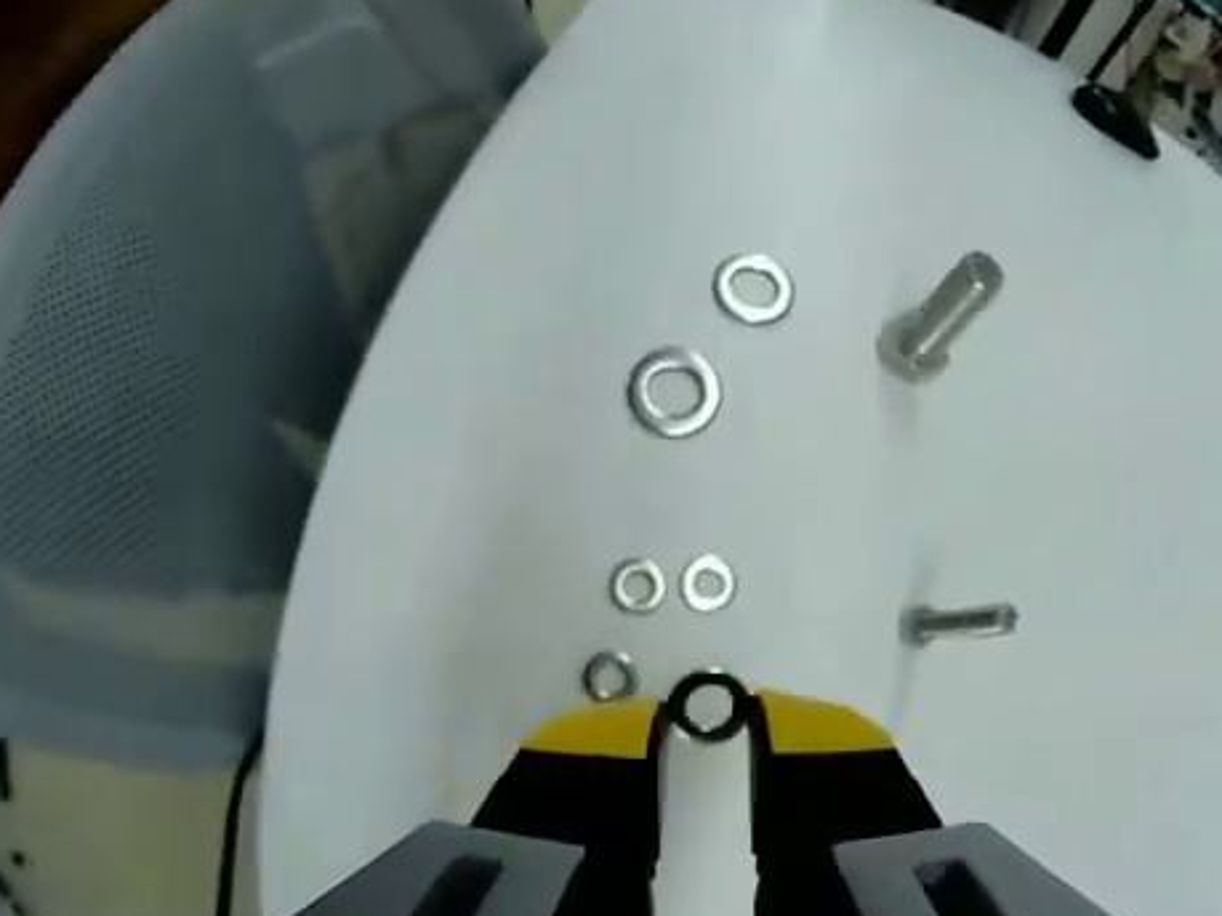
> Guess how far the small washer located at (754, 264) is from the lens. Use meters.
about 0.240 m
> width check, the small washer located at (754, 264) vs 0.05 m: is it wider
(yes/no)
no
